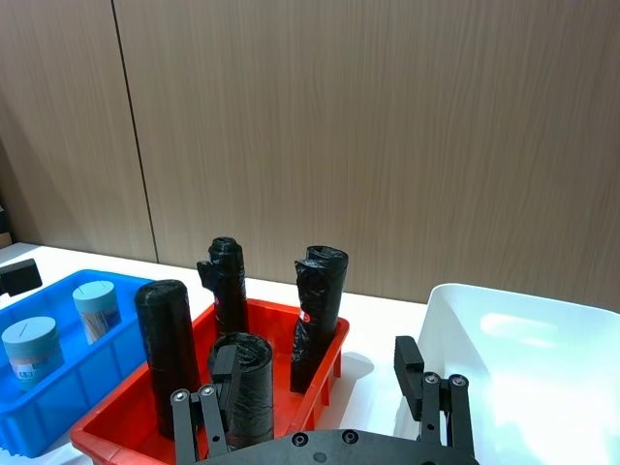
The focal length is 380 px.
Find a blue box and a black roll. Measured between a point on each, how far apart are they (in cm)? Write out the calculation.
Blue box: pixel (37, 416), depth ≈ 35.4 cm
Black roll: pixel (162, 307), depth ≈ 32.8 cm
Difference across the image ≈ 16.6 cm
Depth difference = 35.4 − 32.8 = 2.6 cm
Straight-line distance = √(difference across the image² + depth difference²) = √(16.6² + 2.6²) = 16.8 cm
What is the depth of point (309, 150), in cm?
58.4
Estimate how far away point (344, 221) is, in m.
0.607
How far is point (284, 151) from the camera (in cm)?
59.7
